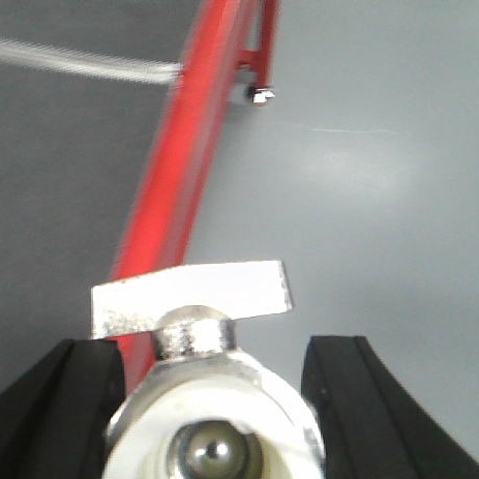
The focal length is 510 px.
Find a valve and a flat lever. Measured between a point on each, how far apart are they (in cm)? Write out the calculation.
Valve: pixel (212, 419), depth ≈ 10.2 cm
Flat lever: pixel (191, 298), depth ≈ 13.2 cm
Offset across the image ≈ 2.0 cm
Depth offset = 13.2 − 10.2 = 3.0 cm
Distance = √(offset across the image² + depth offset²) = √(2.0² + 3.0²) = 3.6 cm
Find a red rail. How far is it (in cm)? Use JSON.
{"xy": [177, 176], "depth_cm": 49.8}
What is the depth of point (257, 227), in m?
1.369
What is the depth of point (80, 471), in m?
0.080
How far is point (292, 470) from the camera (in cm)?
9.8
